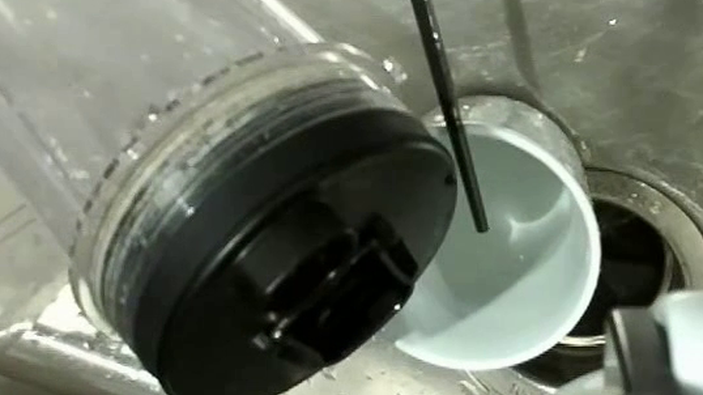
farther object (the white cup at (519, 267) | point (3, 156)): The white cup at (519, 267)
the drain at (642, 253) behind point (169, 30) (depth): 118mm
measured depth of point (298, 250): 224mm
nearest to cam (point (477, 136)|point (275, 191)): Point (275, 191)
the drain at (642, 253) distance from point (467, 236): 80mm
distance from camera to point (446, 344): 336mm
